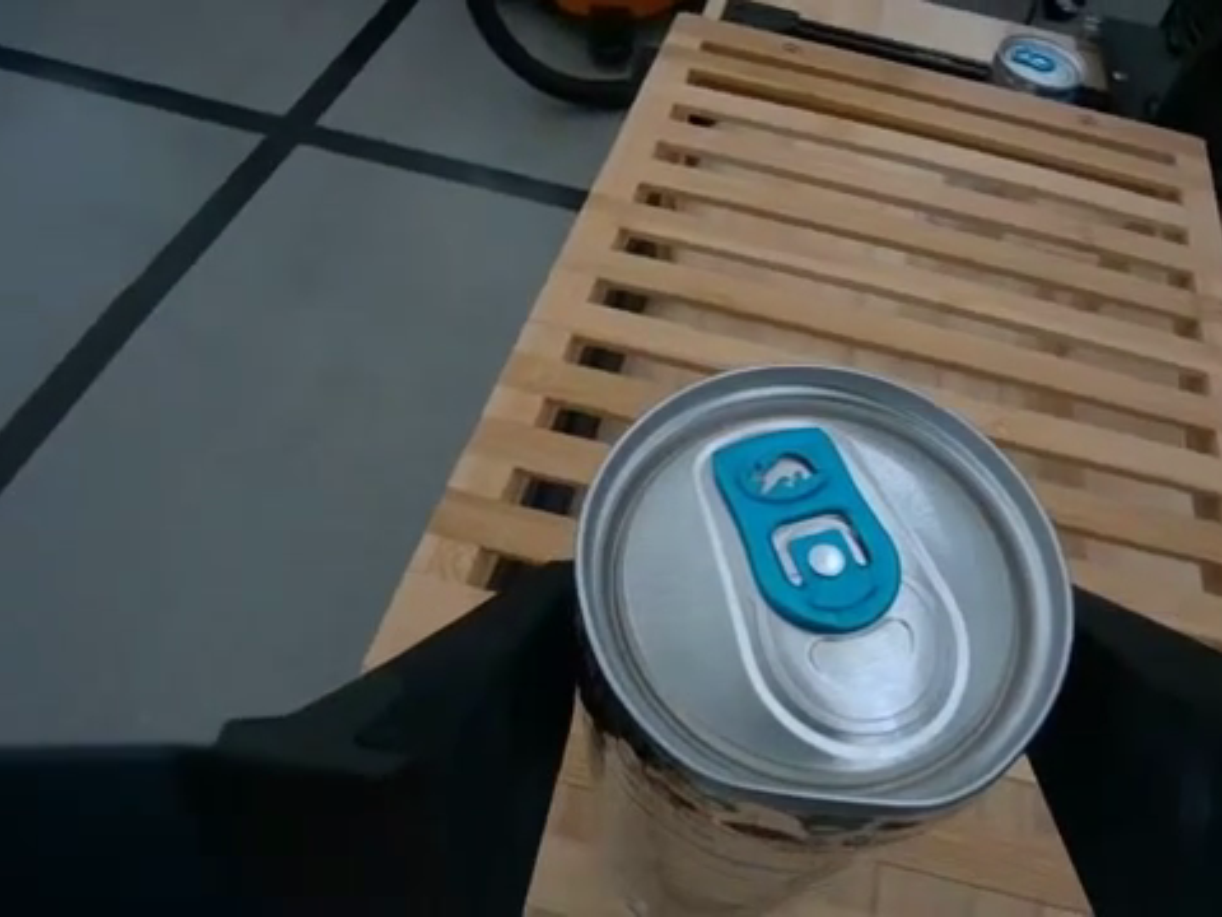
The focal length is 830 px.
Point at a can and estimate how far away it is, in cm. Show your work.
Location: (823, 584)
Edges: (586, 648), (1070, 625)
Size in the image = √((1070 - 586)² + (648 - 625)²) = 485 px
Physical size ≈ 5.1 cm
Distance from the camera = focal length · physical size / size in the image = 830 · 5.1 / 485 = 8.7 cm
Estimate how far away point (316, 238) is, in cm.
158.2
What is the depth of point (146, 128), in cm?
168.7
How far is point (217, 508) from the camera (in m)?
1.25
